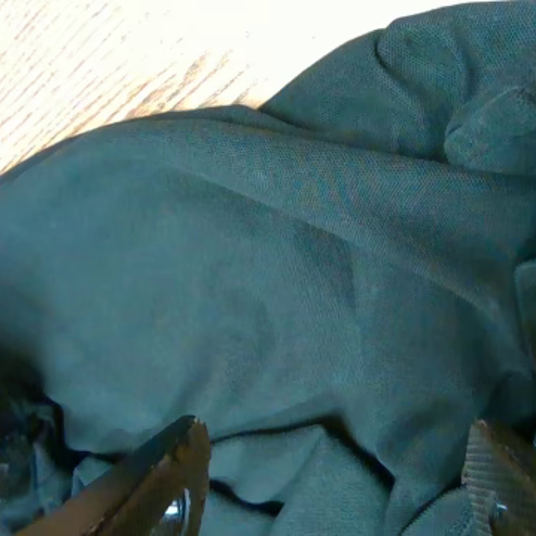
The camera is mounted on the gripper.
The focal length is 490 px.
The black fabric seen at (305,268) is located 10.3 cm from the end effector's fingertips.
